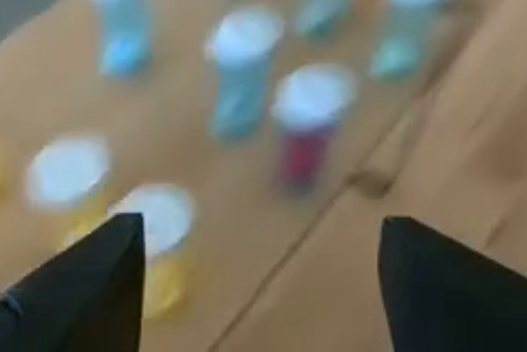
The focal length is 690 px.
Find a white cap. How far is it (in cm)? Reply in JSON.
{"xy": [70, 165], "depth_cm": 25.1}
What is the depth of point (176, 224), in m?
0.238
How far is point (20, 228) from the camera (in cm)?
30.4
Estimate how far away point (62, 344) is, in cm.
6.4
